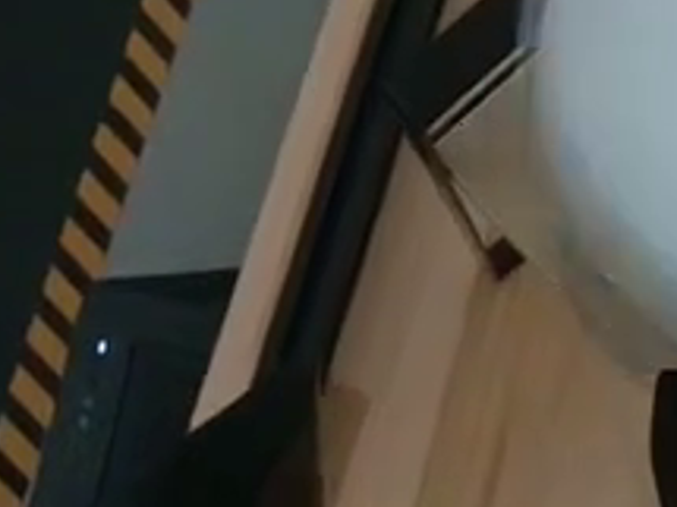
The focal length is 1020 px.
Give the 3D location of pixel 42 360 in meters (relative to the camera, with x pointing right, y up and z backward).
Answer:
(-0.360, -0.131, -1.283)

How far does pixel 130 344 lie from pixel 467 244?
1.464 feet

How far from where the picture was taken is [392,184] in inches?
13.87

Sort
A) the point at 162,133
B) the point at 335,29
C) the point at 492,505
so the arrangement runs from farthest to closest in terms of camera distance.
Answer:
the point at 162,133 > the point at 335,29 > the point at 492,505

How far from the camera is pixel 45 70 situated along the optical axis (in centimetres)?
134.7

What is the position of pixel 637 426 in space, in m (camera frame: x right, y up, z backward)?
(0.096, -0.056, -0.321)

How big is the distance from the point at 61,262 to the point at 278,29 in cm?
39.7

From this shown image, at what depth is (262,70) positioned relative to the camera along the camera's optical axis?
1.289 m

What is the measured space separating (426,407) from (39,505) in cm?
49.3

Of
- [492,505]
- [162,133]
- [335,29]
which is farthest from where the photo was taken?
[162,133]

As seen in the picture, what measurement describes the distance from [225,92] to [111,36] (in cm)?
17.2

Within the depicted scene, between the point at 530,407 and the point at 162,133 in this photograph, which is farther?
the point at 162,133

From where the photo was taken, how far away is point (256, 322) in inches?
13.58

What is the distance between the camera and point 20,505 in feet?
4.109

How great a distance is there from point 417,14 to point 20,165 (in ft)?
3.516

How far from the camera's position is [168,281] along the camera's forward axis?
2.498 feet

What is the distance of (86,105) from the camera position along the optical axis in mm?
1325

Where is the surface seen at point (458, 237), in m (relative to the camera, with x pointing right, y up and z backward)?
(0.041, 0.005, -0.344)

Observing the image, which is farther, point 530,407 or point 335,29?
point 335,29

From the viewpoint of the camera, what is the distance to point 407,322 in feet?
1.129

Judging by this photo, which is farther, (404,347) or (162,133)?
(162,133)

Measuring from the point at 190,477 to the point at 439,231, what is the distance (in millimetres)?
273

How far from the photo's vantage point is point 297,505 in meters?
0.089
